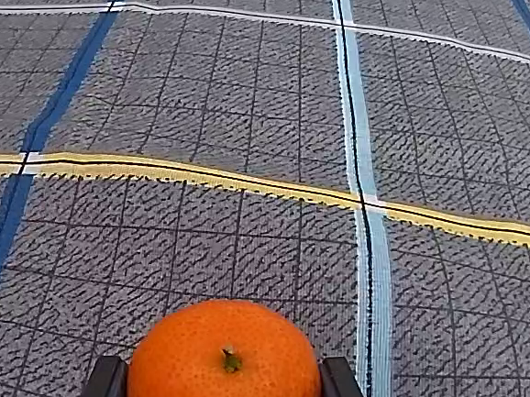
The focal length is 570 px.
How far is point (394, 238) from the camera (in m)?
0.15
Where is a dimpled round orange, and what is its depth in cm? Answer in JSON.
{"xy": [223, 380], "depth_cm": 9.8}
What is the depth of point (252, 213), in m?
0.16
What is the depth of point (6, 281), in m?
0.14
